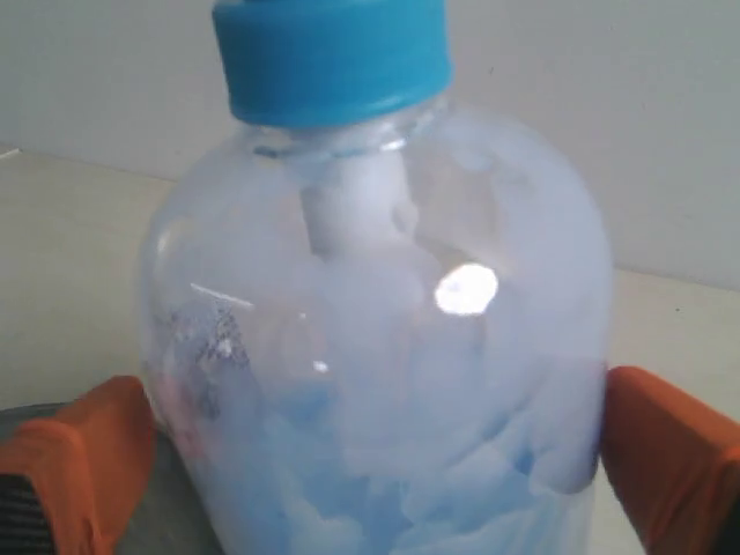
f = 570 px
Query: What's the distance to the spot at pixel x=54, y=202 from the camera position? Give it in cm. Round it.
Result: Close to 60 centimetres.
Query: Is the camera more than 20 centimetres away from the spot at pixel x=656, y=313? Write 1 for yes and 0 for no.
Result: 1
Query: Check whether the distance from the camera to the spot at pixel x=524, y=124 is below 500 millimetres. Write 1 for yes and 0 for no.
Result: 1
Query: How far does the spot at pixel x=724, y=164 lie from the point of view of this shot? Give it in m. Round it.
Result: I'd estimate 0.30 metres.
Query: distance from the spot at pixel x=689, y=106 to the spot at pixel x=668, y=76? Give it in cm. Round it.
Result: My estimate is 2 centimetres.
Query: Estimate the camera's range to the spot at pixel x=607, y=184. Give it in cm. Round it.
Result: It's roughly 34 centimetres from the lens.
